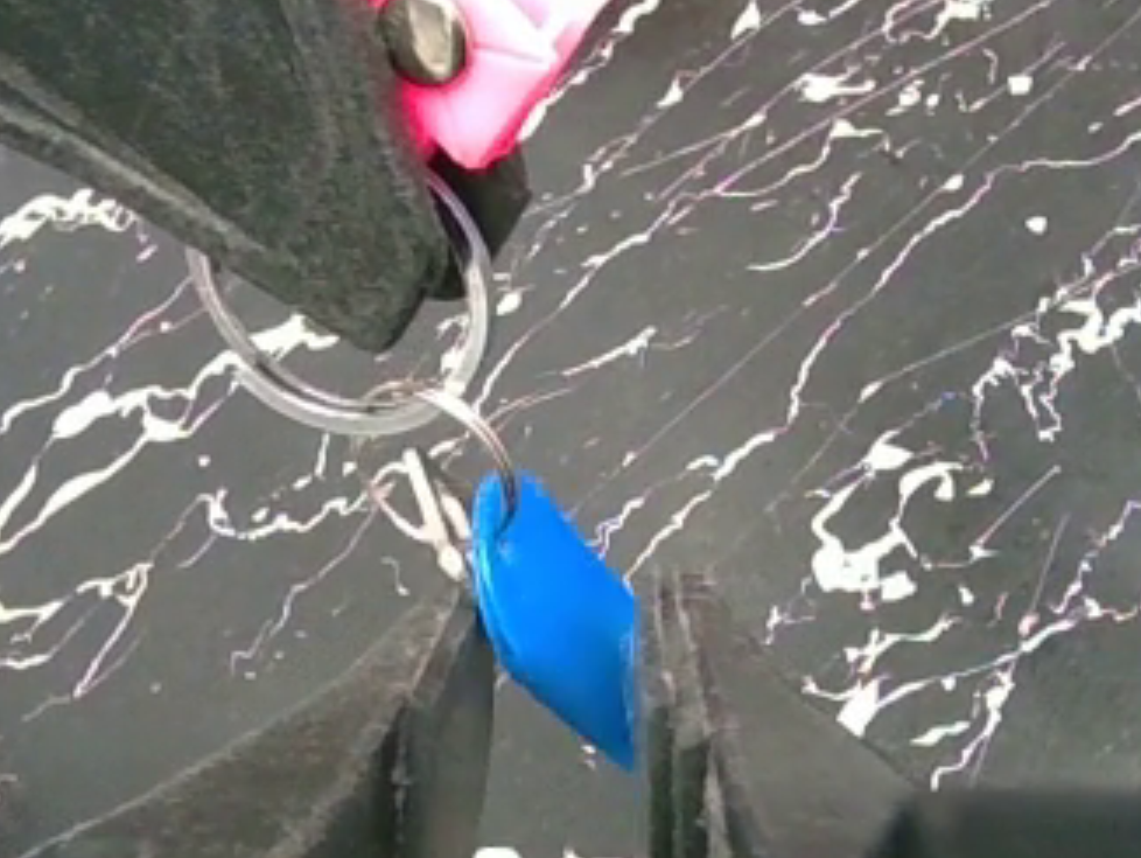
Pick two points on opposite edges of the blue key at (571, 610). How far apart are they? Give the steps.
True size ≈ 1.5 cm
Opposite edges: (507, 667), (613, 574)
Size in the image = √((613 - 507)² + (667 - 574)²) = 141 px
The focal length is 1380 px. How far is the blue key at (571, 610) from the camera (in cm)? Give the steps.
Depth = focal length × true size / size in the image = 1380 × 1.5 / 141 = 14.7 cm
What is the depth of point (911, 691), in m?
0.298
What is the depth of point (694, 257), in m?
0.381
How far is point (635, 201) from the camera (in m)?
0.400
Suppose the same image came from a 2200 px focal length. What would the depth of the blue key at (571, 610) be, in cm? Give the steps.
Depth = focal length × true size / size in the image = 2200 × 1.5 / 141 = 23.4 cm
